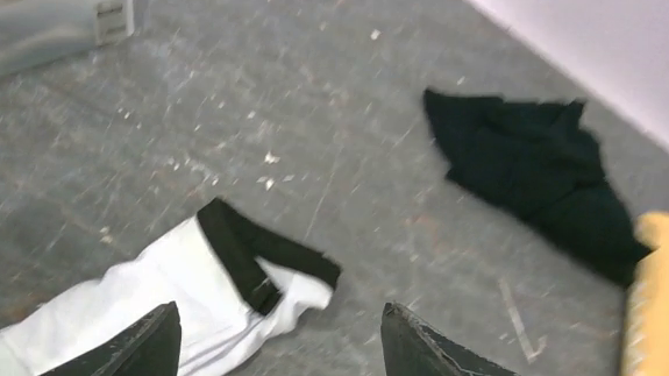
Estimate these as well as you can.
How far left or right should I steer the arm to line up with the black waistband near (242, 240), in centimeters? 2.8 centimeters to the left
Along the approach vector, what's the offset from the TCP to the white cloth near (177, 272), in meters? 0.117 meters
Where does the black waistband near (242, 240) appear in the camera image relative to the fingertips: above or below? above
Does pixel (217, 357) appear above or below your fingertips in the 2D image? below
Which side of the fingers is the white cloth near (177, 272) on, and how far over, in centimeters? 6.9 centimeters to the left
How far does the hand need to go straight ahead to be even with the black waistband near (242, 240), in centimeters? 14.1 centimeters
